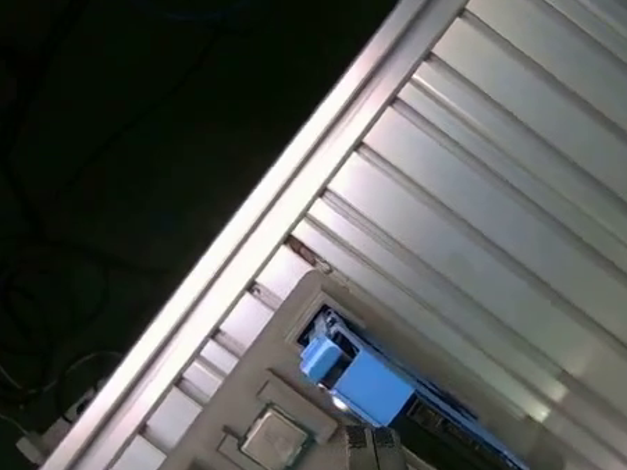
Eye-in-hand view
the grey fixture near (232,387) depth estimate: 36.0 cm
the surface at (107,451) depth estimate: 36.6 cm
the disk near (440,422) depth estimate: 21.5 cm
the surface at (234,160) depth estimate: 121.0 cm
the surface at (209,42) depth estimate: 121.9 cm
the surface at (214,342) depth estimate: 37.0 cm
